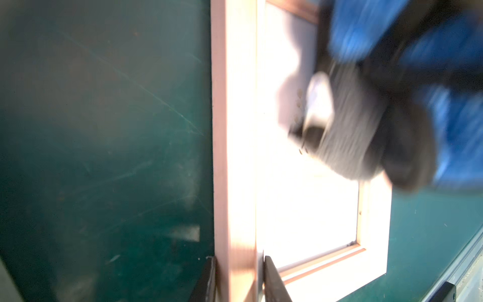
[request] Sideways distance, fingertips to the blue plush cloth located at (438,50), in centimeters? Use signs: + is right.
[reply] 7.2
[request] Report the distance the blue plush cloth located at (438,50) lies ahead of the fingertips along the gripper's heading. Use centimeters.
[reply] 0.9
